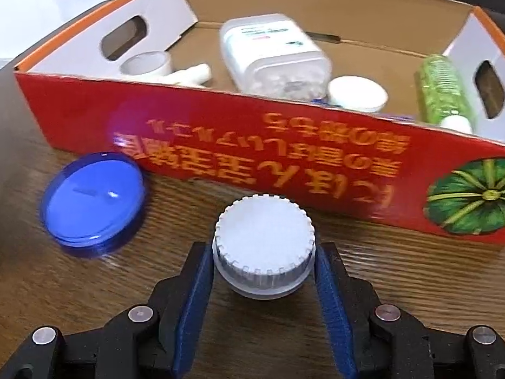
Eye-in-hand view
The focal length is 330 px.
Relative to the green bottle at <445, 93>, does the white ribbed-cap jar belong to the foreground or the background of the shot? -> the foreground
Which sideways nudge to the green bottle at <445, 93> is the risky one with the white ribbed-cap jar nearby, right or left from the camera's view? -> left
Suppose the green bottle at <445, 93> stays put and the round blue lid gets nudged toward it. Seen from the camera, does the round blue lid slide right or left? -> right
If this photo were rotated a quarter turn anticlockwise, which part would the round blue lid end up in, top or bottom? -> bottom
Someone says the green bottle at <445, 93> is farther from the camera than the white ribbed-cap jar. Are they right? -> yes
